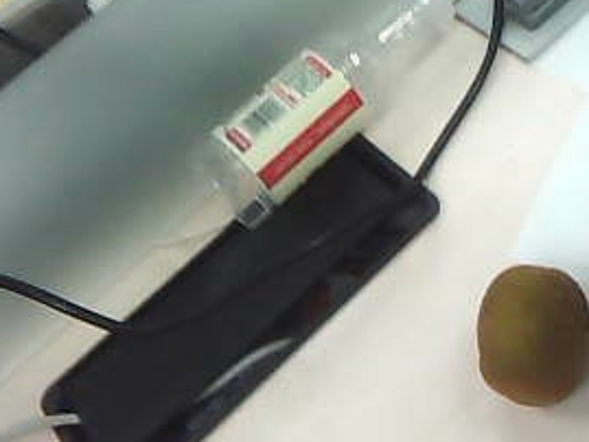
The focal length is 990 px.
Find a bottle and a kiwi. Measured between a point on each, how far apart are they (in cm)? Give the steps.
Bottle: pixel (314, 106), depth ≈ 62.5 cm
Kiwi: pixel (533, 318), depth ≈ 49.2 cm
Difference across the image ≈ 16.7 cm
Depth difference = 62.5 − 49.2 = 13.3 cm
Total distance = √(difference across the image² + depth difference²) = √(16.7² + 13.3²) = 21.3 cm
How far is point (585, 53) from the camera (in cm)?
64.9
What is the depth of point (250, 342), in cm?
59.5
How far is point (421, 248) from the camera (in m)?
0.605
